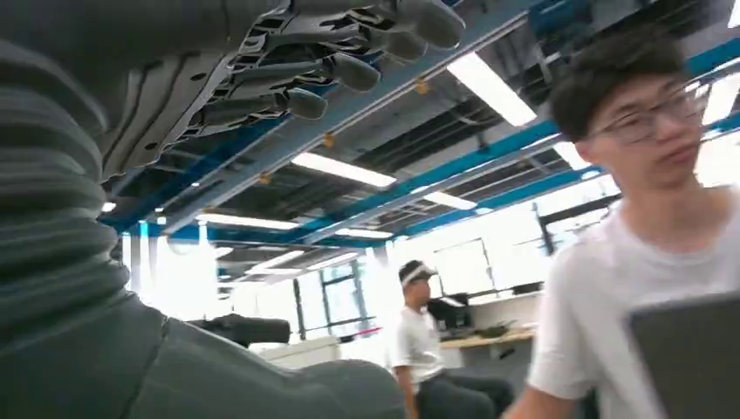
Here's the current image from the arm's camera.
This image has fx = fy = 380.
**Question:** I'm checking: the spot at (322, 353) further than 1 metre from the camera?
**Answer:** no

